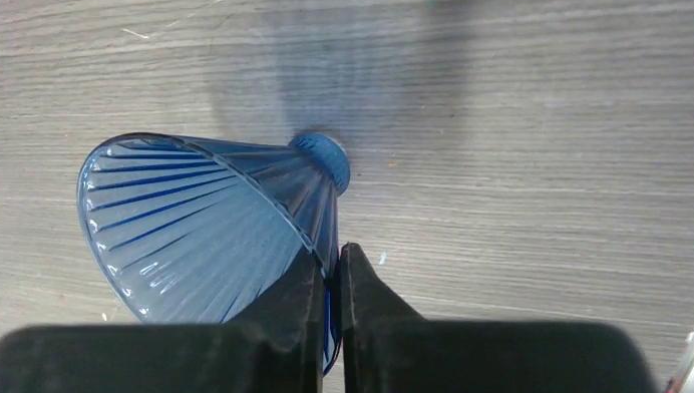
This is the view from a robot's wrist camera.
I want to know how far the blue dripper at (194, 224) is from the camera.
Answer: The blue dripper at (194, 224) lies at roughly 6.1 inches from the camera.
Is the distance from the camera to the spot at pixel (632, 142) greater than the distance to the spot at pixel (20, 307)?
Answer: No
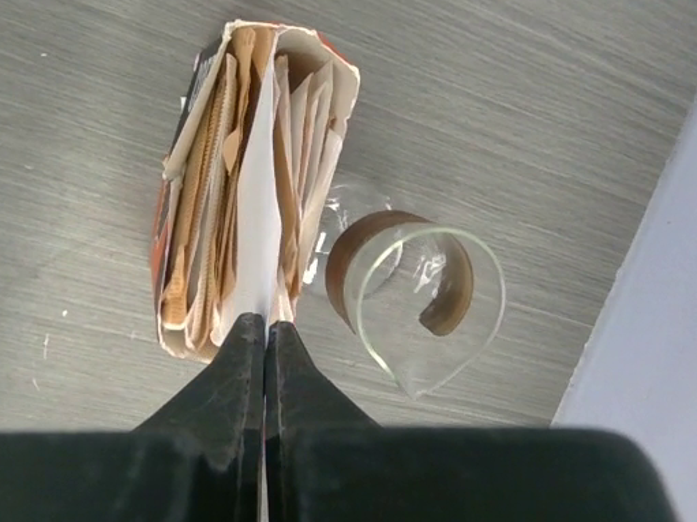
I want to know how far the spot at pixel (132, 261) is from the camera.
Answer: The spot at pixel (132, 261) lies at roughly 14.0 inches from the camera.
Is the distance from the camera to the spot at pixel (591, 397) greater than the distance to the spot at pixel (82, 265)?
Answer: Yes
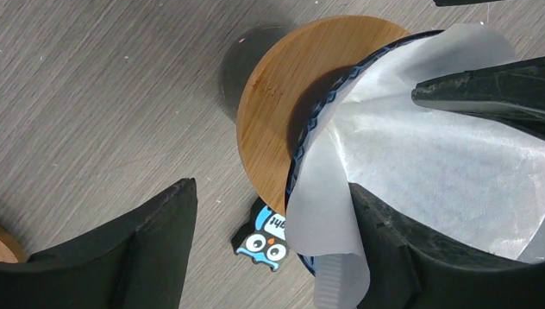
I want to know how far the dripper at (279, 96) is from the camera.
Answer: The dripper at (279, 96) lies at roughly 6.0 inches from the camera.
Is the distance from the camera to the spot at pixel (154, 97) greater than the distance to the spot at pixel (335, 50)?
Answer: Yes
